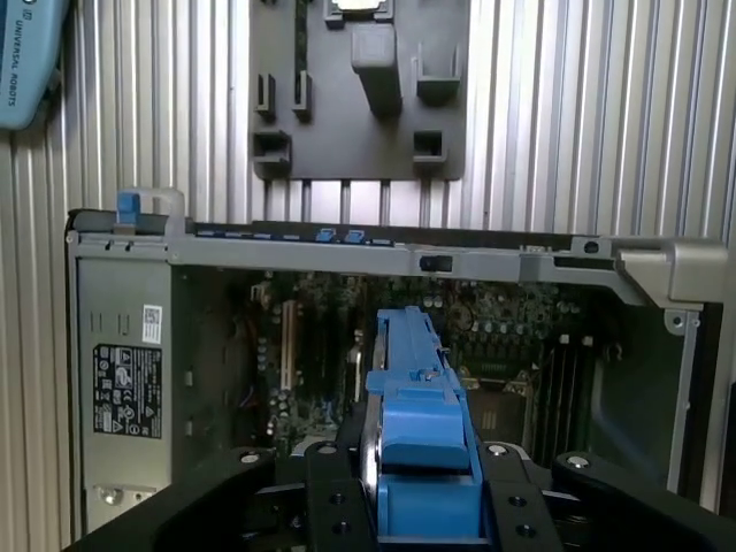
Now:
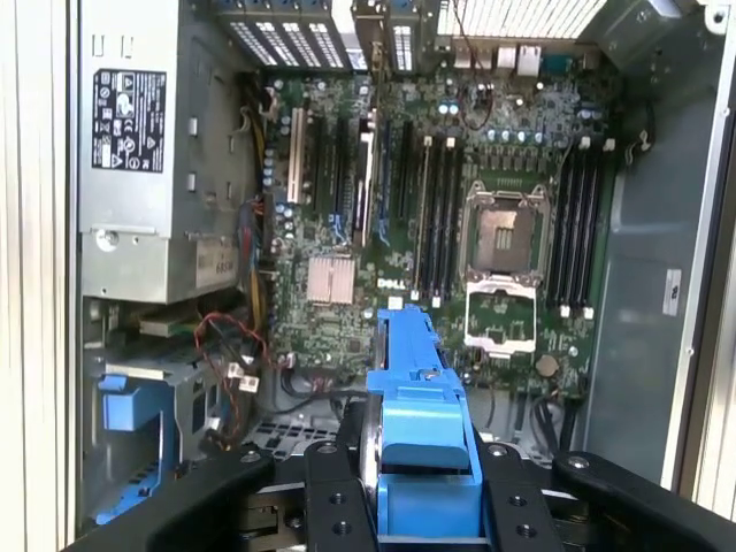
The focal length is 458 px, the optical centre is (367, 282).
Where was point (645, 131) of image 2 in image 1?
[619, 344]
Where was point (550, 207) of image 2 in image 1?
[533, 391]
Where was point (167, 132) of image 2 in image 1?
[164, 402]
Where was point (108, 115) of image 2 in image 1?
[108, 385]
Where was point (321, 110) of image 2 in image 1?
[310, 300]
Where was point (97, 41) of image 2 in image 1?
[95, 319]
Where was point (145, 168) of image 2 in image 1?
[144, 434]
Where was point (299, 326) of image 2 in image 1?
hidden
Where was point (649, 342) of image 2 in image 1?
out of view
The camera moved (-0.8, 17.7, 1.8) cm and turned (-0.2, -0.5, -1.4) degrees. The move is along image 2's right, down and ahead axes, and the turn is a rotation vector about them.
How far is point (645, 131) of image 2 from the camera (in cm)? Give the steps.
In image 1: (619, 344)
Lens distortion: small
Without the rotation = (619, 344) rotated by (0.2, 0.5, 1.4) degrees = (623, 349)
Shift in y = 349 - 131 = 218 px
Pixels from centre = 349 - 282 = 67 px
Depth = (focal length * move down - pixels from centre * move ahead) / shift = (458 * 17.7 - 67 * 1.8) / 218 = (8106.6 - 120.6) / 218 = 7986 / 218 = 36.6 cm
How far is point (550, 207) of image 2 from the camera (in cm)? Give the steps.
In image 1: (533, 391)
Lens distortion: small
Without the rotation = (533, 391) rotated by (0.2, 0.5, 1.4) degrees = (535, 394)
Shift in y = 394 - 207 = 187 px
Pixels from centre = 394 - 282 = 112 px
Depth = (focal length * move down - pixels from centre * move ahead) / shift = (458 * 17.7 - 112 * 1.8) / 187 = (8106.6 - 201.6) / 187 = 7905 / 187 = 42.3 cm
